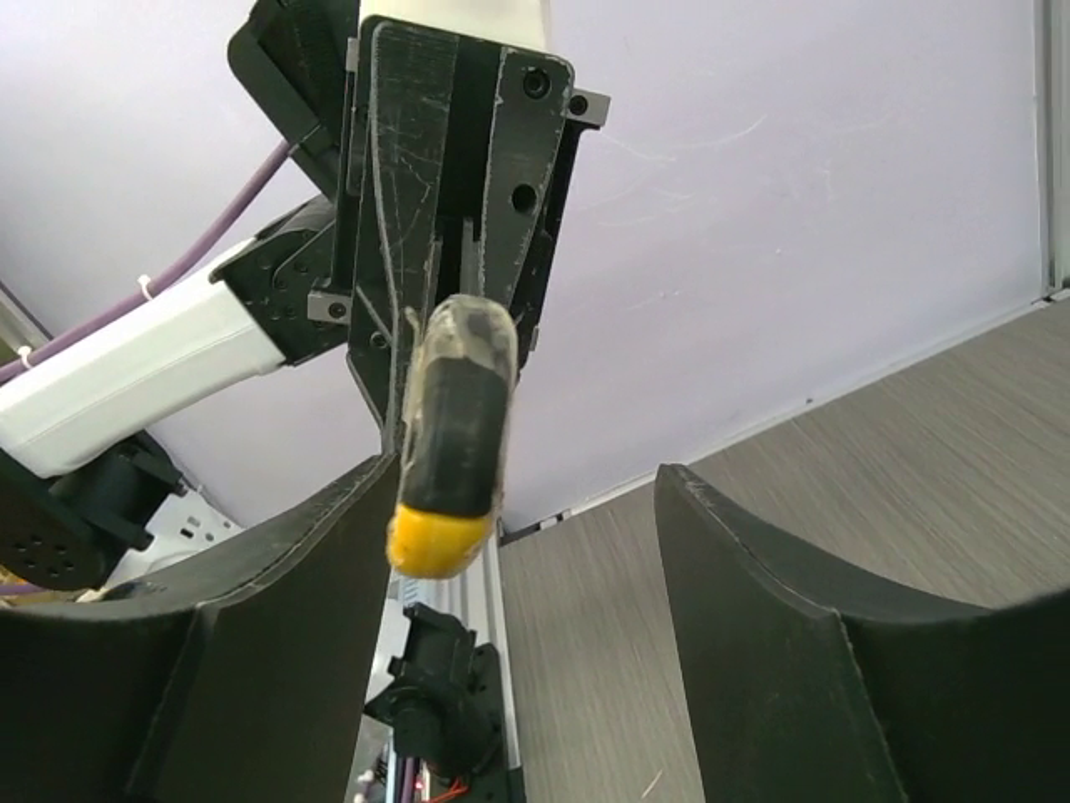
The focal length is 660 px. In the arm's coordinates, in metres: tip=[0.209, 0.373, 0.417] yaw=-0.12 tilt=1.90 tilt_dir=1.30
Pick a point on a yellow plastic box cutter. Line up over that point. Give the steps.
Yellow plastic box cutter: at (462, 380)
Where the gripper would land: below the picture
Offset right in the picture ~ 0.011 m
Offset up in the picture ~ -0.044 m (measured in the arm's xy plane; from this camera angle, the point appears above the landing spot)
Picture right, in the arm's axes = (cos(yaw), sin(yaw)) = (cos(-0.12), sin(-0.12)) = (0.993, -0.120)
Picture up, in the arm's axes = (-sin(yaw), cos(yaw)) = (0.120, 0.993)
Move = offset right * picture right + offset up * picture up = 0.011 * (0.993, -0.120) + (-0.044) * (0.120, 0.993) = (0.006, -0.045) m
Goal = tip + move = (0.209, 0.373) + (0.006, -0.045) = (0.215, 0.328) m
Distance to move = sqrt(0.006**2 + (-0.045)**2) = 0.045 m
Lined up before moving (within 0.02 m)? 0.045 >= 0.02, so no
